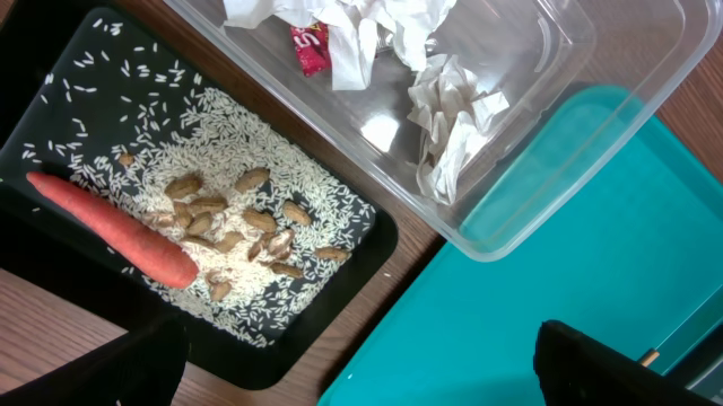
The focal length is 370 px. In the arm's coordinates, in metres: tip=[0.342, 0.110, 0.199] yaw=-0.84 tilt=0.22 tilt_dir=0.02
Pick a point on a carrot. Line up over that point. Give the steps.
Carrot: at (147, 248)
Where the gripper would land: (323, 173)
Gap right in the picture ≈ -0.131 m
Gap up in the picture ≈ -0.049 m
Picture right, in the arm's axes = (cos(yaw), sin(yaw)) = (cos(-0.84), sin(-0.84)) = (0.667, -0.745)
Picture up, in the arm's axes = (-sin(yaw), cos(yaw)) = (0.745, 0.667)
Move = gap right × picture right + gap up × picture up = -0.131 × (0.667, -0.745) + (-0.049) × (0.745, 0.667) = (-0.124, 0.065) m
New position = tip + move = (0.342, 0.110) + (-0.124, 0.065) = (0.218, 0.175) m
Length of the move = √((-0.124)² + 0.065²) = 0.140 m
Lined up before moving (within 0.02 m)? 0.140 ≥ 0.02, so no
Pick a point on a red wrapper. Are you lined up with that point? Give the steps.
Red wrapper: at (310, 37)
Where the gripper would land: (323, 173)
Gap right in the picture ≈ -0.009 m
Gap up in the picture ≈ 0.094 m
Picture right, in the arm's axes = (cos(yaw), sin(yaw)) = (cos(-0.84), sin(-0.84)) = (0.667, -0.745)
Picture up, in the arm's axes = (-sin(yaw), cos(yaw)) = (0.745, 0.667)
Move = gap right × picture right + gap up × picture up = -0.009 × (0.667, -0.745) + 0.094 × (0.745, 0.667) = (0.064, 0.069) m
New position = tip + move = (0.342, 0.110) + (0.064, 0.069) = (0.406, 0.179) m
Length of the move = √(0.064² + 0.069²) = 0.094 m
Lined up (within 0.02 m)? 0.094 ≥ 0.02, so no
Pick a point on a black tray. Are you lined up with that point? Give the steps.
Black tray: at (53, 253)
Where the gripper would land: (323, 173)
Gap right in the picture ≈ -0.202 m
Gap up in the picture ≈ -0.055 m
Picture right, in the arm's axes = (cos(yaw), sin(yaw)) = (cos(-0.84), sin(-0.84)) = (0.667, -0.745)
Picture up, in the arm's axes = (-sin(yaw), cos(yaw)) = (0.745, 0.667)
Move = gap right × picture right + gap up × picture up = -0.202 × (0.667, -0.745) + (-0.055) × (0.745, 0.667) = (-0.176, 0.114) m
New position = tip + move = (0.342, 0.110) + (-0.176, 0.114) = (0.166, 0.224) m
Length of the move = √((-0.176)² + 0.114²) = 0.210 m
Lined up (within 0.02 m)? 0.210 ≥ 0.02, so no
